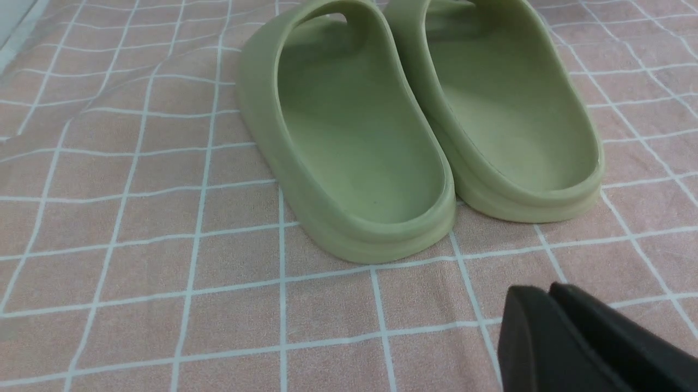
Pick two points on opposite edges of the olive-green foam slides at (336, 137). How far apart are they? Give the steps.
Real size ≈ 9.8 cm
Edges: (269, 166), (417, 103)
Size in the image = sqrt((417 - 269)^2 + (166 - 103)^2) = 161 px
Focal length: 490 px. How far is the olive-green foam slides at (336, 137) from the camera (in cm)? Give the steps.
Depth = focal length * real size / size in the image = 490 * 9.8 / 161 = 29.8 cm
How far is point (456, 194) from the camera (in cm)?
29.2
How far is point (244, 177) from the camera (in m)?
0.315
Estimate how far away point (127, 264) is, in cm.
26.9
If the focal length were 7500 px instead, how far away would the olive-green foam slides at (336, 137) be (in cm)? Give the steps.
Depth = focal length * real size / size in the image = 7500 * 9.8 / 161 = 456.5 cm
